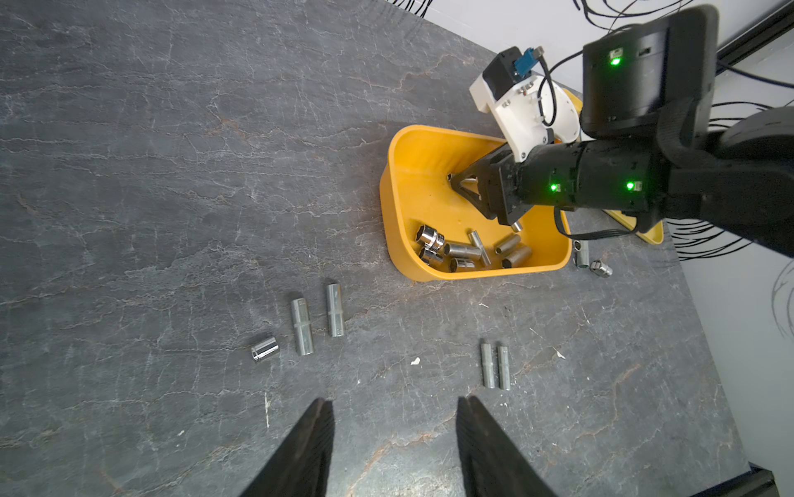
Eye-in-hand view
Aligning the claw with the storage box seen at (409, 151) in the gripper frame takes 18 millimetres right and 38 millimetres up.
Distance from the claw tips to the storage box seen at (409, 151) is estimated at 287 millimetres.
